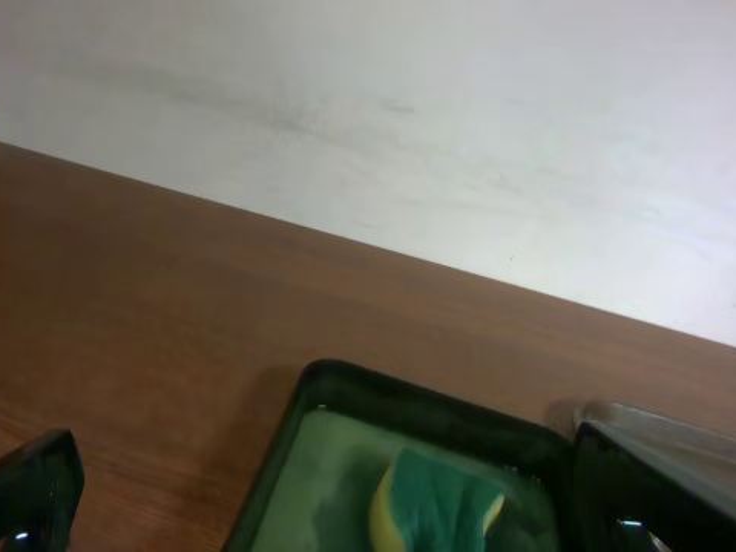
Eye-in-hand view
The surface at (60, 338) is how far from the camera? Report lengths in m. 0.347
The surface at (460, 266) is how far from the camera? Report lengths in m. 0.638
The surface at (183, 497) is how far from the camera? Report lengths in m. 0.268
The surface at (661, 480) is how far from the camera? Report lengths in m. 0.074
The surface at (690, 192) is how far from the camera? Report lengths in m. 0.571
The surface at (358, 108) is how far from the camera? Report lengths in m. 0.563
